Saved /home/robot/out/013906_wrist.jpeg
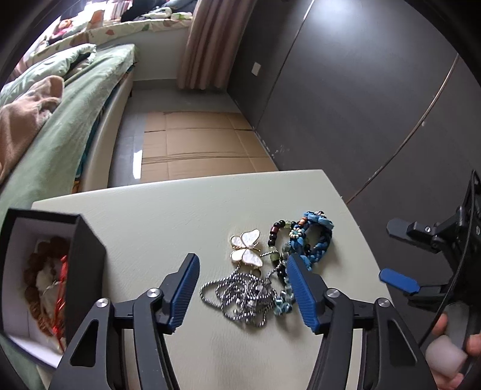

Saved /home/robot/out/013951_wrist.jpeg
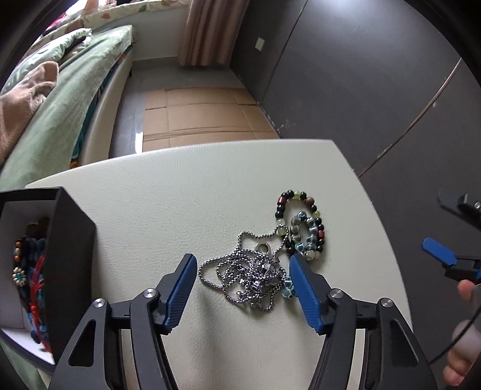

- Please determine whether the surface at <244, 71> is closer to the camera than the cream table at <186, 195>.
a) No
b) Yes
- a)
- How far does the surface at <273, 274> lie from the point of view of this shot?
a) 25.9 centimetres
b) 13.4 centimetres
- b)
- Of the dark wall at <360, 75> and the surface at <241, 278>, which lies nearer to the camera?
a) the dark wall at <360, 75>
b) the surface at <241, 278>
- b)
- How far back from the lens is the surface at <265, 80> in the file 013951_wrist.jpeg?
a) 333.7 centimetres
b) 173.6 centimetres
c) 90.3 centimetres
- c)
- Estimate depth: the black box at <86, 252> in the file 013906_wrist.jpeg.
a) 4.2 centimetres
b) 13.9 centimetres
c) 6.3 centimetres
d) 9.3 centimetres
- d)
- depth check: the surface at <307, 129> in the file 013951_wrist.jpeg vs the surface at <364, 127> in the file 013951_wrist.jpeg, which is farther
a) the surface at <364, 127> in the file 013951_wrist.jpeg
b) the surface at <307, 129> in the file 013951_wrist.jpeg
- b)
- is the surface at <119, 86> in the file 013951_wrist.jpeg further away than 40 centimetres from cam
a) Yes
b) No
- a)
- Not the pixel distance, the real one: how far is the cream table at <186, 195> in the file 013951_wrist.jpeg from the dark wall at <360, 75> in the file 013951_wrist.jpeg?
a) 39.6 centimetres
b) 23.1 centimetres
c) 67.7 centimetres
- c)
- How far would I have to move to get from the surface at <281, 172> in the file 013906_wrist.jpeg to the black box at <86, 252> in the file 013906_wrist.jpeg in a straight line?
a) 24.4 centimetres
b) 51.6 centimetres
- a)
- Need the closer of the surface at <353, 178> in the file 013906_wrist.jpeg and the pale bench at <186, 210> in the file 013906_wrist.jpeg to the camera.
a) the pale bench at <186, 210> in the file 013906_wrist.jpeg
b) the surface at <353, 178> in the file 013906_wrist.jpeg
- a)
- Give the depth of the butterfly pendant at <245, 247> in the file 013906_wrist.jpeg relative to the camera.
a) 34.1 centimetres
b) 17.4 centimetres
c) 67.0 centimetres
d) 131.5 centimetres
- b)
